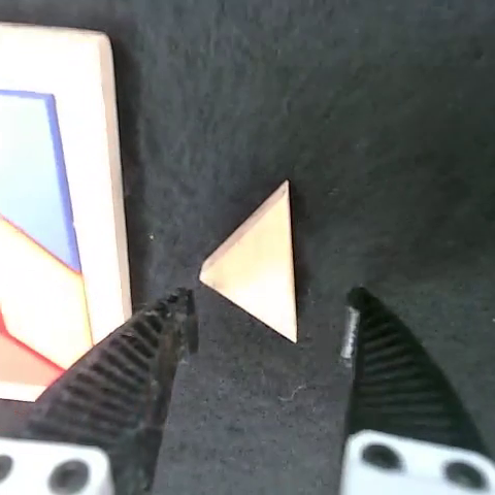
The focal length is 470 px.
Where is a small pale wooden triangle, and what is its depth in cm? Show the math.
Pixel: (259, 266)
Edges: (202, 266), (293, 261)
Apparent size = sqrt((293 - 202)^2 + (266 - 261)^2) = 91 px
Real size ≈ 2.5 cm
Depth = focal length * real size / apparent size = 470 * 2.5 / 91 = 12.9 cm
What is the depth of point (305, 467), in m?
0.194
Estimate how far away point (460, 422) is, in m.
0.083
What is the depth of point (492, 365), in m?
0.151
